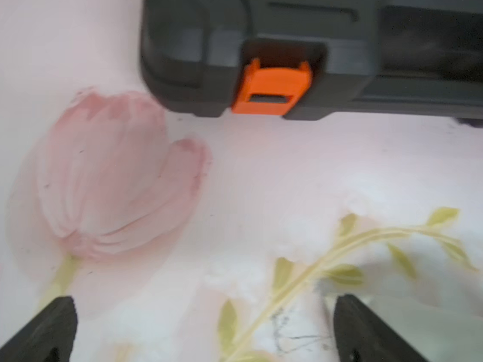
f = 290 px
the black case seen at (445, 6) relative to the jaws, all three axes please
Report lengths in centimetres. Count right and down and forward as positive.
Answer:
14.3, -8.1, 12.6
Teleop check — nudging the hand 6.8 centimetres forward, would it still be short of the orange latch seen at (274, 88)?
Answer:
Yes.
The orange latch seen at (274, 88) is the target. How far do I shift sideways and vertically to align in centimetres? Count right and down as positive.
Answer:
3.8, -4.4
